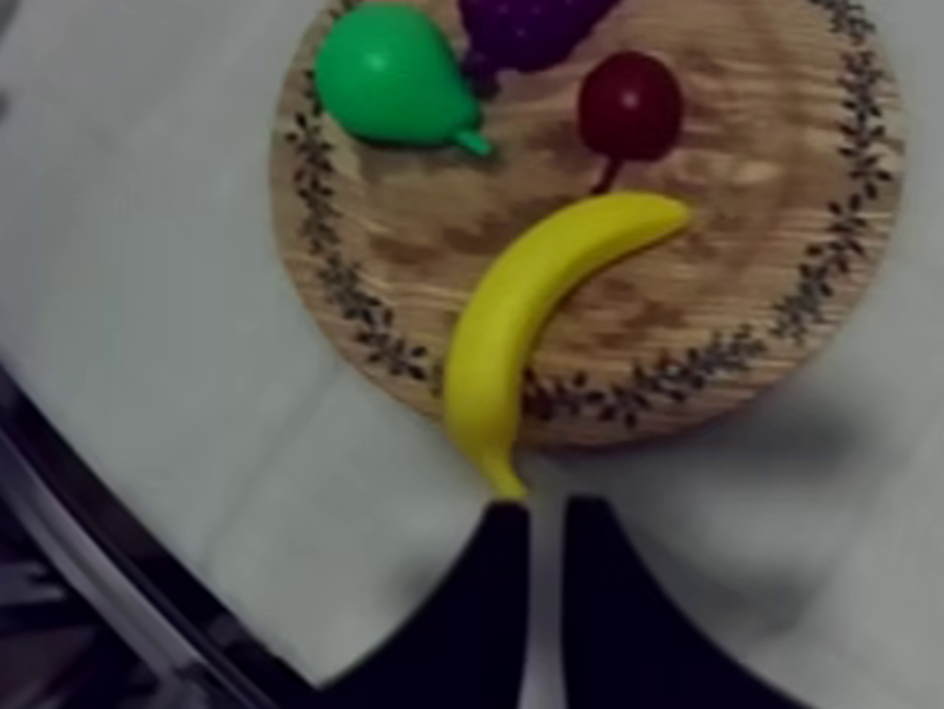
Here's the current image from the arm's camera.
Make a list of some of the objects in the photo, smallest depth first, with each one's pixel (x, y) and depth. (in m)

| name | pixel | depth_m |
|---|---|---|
| yellow toy banana | [495, 336] | 0.359 |
| red toy cherry | [631, 107] | 0.373 |
| green toy pear | [386, 72] | 0.375 |

